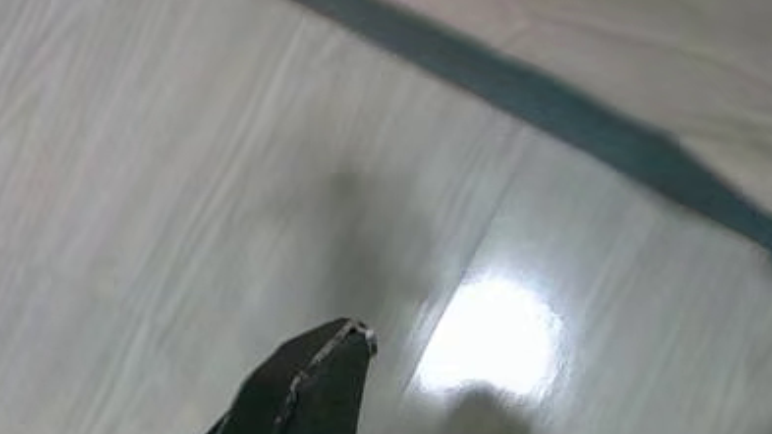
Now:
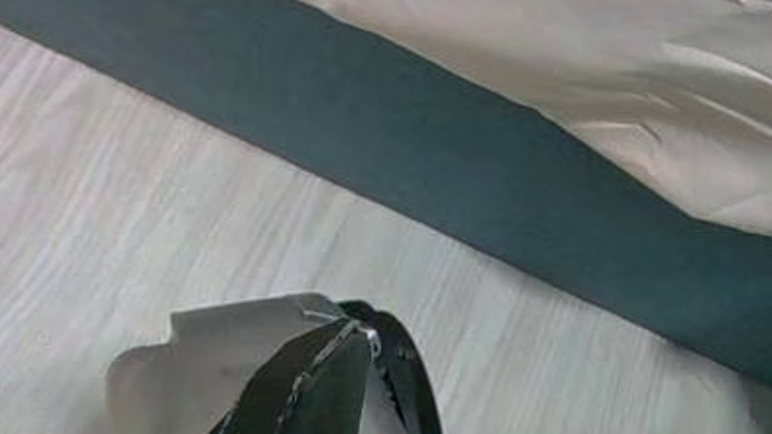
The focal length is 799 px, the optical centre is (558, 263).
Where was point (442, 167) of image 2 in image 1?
[592, 120]
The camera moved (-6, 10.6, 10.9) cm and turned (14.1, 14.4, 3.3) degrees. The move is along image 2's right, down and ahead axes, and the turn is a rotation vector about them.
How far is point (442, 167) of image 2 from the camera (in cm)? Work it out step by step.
Match in image 1: (592, 120)
Lens distortion: small
Corrected for the turn = (592, 120) rotated by (-14.1, -14.4, -3.3) degrees = (386, 322)
Parallax in y = 322 - 167 = 155 px
Pixels from centre = 322 - 263 = 59 px
Depth = (focal length * move down - pixels from centre * move ahead) / parallax = (799 * 10.6 - 59 * 10.9) / 155 = (8469.4 - 643.1) / 155 = 7826.3 / 155 = 50.5 cm
